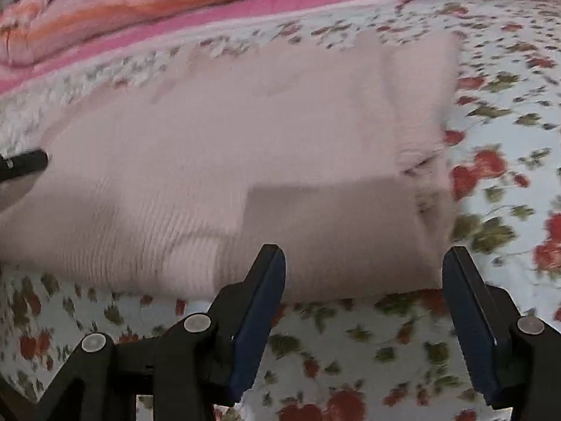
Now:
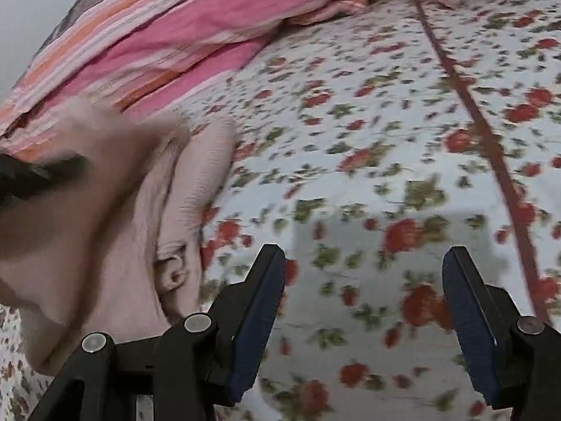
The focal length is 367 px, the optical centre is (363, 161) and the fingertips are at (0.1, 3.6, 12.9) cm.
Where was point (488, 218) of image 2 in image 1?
out of view
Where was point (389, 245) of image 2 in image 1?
out of view
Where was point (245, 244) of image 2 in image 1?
[517, 182]
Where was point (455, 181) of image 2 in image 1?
out of view
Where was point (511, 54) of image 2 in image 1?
out of view
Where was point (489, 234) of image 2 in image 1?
out of view
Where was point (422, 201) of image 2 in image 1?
out of view
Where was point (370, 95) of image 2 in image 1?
out of view
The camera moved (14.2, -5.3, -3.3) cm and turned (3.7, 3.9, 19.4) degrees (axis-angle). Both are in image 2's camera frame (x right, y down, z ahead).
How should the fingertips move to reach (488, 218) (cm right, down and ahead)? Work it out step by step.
Match in image 1: out of view, so can't triangulate
Depth by eye ≈ 18.5 cm
Right of the camera ≈ 6.6 cm
Down from the camera ≈ 3.0 cm
From the fingertips = (right, down, depth) - fingertips = (6.6, 3.0, 18.5) - (0.1, 3.6, 12.9) = (6.5, -0.6, 5.6) cm
Between the fingers? no
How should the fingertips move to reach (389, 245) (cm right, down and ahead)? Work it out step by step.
Match in image 1: out of view, so can't triangulate
Depth by eye ≈ 19.0 cm
Right of the camera = (x - centre x) × depth / focal length = (389 - 363) × 19.0 / 367 = 1.3 cm
Down from the camera = (y - centre y) × depth / focal length = (245 - 161) × 19.0 / 367 = 4.3 cm
From the fingertips = (right, down, depth) - fingertips = (1.3, 4.3, 19.0) - (0.1, 3.6, 12.9) = (1.2, 0.7, 6.1) cm
Between the fingers? no
